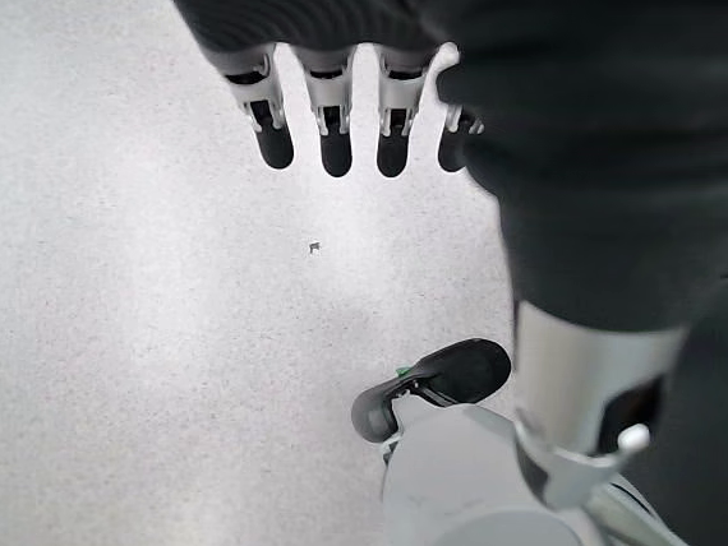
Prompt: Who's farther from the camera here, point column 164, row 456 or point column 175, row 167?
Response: point column 175, row 167

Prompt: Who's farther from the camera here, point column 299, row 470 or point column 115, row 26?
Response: point column 115, row 26

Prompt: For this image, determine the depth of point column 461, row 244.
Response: approx. 53.1 cm

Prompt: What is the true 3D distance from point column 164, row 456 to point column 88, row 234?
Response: approx. 29.6 cm

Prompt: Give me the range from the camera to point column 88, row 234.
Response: approx. 52.4 cm

